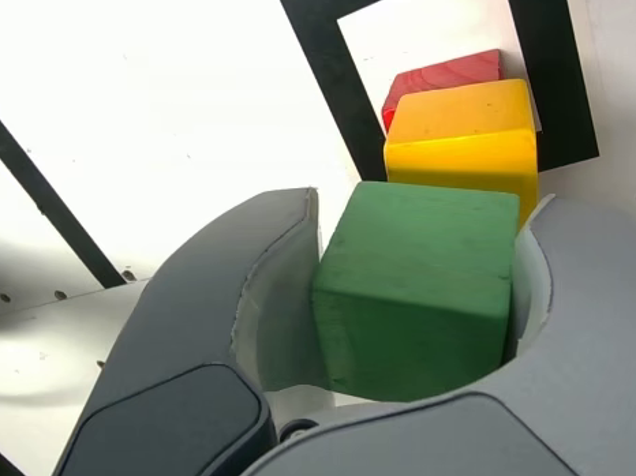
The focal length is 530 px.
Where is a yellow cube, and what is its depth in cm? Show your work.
Location: (464, 137)
Opposite edges: (385, 152), (535, 152)
Span in the image = 535 - 385 = 150 px
Physical span: about 3.9 cm
Distance from the camera = focal length * physical span / span in the image = 530 * 3.9 / 150 = 13.8 cm
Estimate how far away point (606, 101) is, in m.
0.201
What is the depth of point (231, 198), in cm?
27.2
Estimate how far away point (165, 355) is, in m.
0.078
